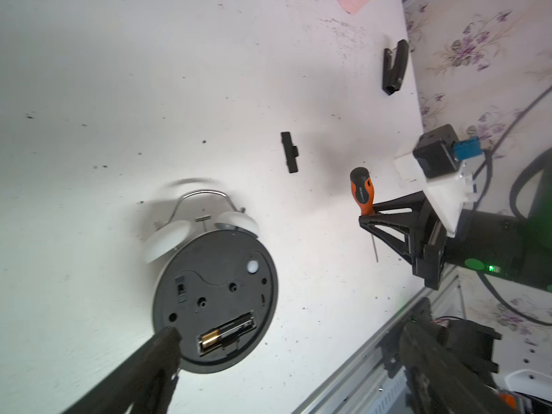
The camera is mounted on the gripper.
What's the extra depth of the spot at 396,308 beyond the spot at 127,201?
(A) 24.0 cm (B) 38.9 cm (C) 14.8 cm (D) 63.1 cm
Answer:
(A)
How far back from the lens is the battery at 225,333?
(A) 54.1 cm (B) 21.8 cm (C) 13.8 cm (D) 34.4 cm
Answer:
(B)
If you measured straight from the battery at 225,333 to the spot at 127,201 with a ruler, what would you get?
(A) 4.4 cm (B) 14.7 cm (C) 6.5 cm (D) 9.8 cm
Answer:
(B)
The spot at 255,278 and the spot at 327,181: which is further from the camera?
(A) the spot at 327,181 (B) the spot at 255,278
Answer:
(A)
How much distance separates the camera from the spot at 88,50?
(A) 22.0 cm (B) 99.9 cm (C) 10.4 cm (D) 46.9 cm
Answer:
(A)
Estimate the distance from the camera to the spot at 256,54.
(A) 3.1 cm (B) 32.1 cm (C) 6.7 cm (D) 14.7 cm
Answer:
(B)
How far off is the spot at 95,298 from whoever took this picture?
(A) 21.1 cm (B) 45.8 cm (C) 4.4 cm (D) 9.7 cm
Answer:
(A)
